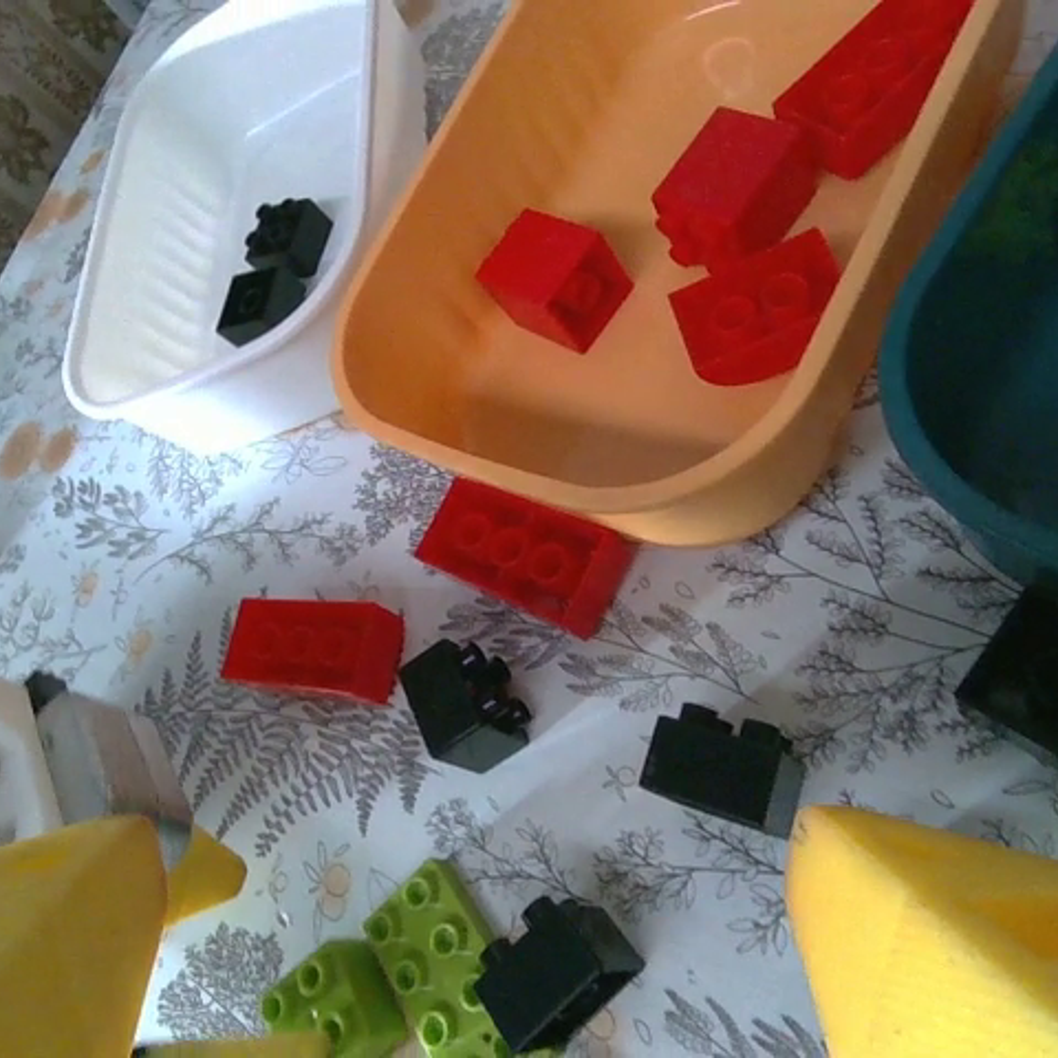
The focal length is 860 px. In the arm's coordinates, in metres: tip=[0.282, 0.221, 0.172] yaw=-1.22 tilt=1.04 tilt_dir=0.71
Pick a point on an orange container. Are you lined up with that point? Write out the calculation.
Orange container: pixel (587, 93)
Spot straight below the gripper: (793, 931)
Gap right in the picture ≈ -0.014 m
Gap up in the picture ≈ 0.298 m
Picture right, in the arm's axes = (cos(yaw), sin(yaw)) = (cos(-1.22), sin(-1.22)) = (0.344, -0.939)
Picture up, in the arm's axes = (-sin(yaw), cos(yaw)) = (0.939, 0.344)
Move = gap right × picture right + gap up × picture up = -0.014 × (0.344, -0.939) + 0.298 × (0.939, 0.344) = (0.275, 0.116) m
New position = tip + move = (0.282, 0.221) + (0.275, 0.116) = (0.557, 0.337) m
Length of the move = √(0.275² + 0.116²) = 0.298 m
Lined up (within 0.02 m)? 0.298 ≥ 0.02, so no
